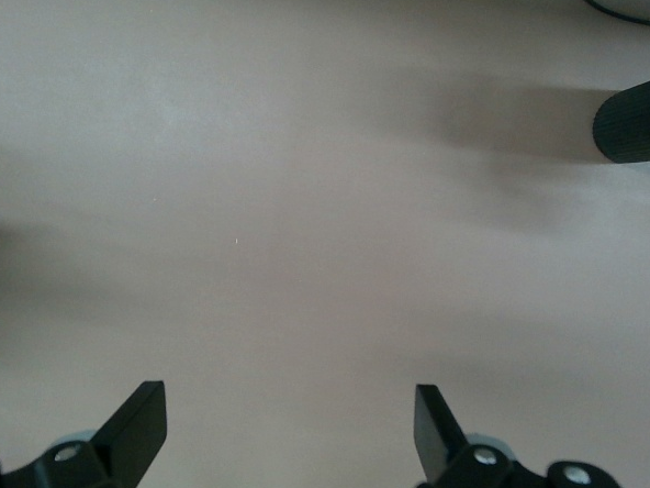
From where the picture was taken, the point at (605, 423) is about 621 mm away.
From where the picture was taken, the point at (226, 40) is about 572 mm away.
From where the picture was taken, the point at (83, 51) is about 580 mm away.
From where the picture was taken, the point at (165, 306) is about 623 mm away.
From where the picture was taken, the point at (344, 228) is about 599 mm away.
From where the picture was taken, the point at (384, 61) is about 568 mm away.
